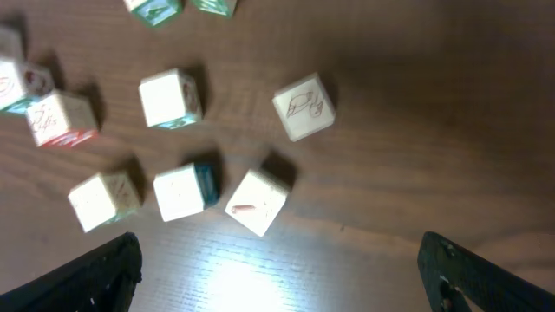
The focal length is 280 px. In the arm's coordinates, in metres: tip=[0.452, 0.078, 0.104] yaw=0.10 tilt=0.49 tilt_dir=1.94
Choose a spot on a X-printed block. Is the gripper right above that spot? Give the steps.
X-printed block: at (61, 116)
Going straight down, the gripper lands at: (297, 209)
Offset right in the picture ~ -0.166 m
Offset up in the picture ~ 0.066 m
Picture right, in the arm's axes = (cos(yaw), sin(yaw)) = (cos(0.10), sin(0.10)) = (0.995, 0.100)
Picture up, in the arm's axes = (-sin(yaw), cos(yaw)) = (-0.100, 0.995)
Move = offset right * picture right + offset up * picture up = -0.166 * (0.995, 0.100) + 0.066 * (-0.100, 0.995) = (-0.172, 0.049) m
Goal = tip + move = (0.452, 0.078) + (-0.172, 0.049) = (0.280, 0.127) m
Length of the move = sqrt((-0.172)**2 + 0.049**2) = 0.179 m
Lined up (within 0.02 m)? 0.179 >= 0.02, so no
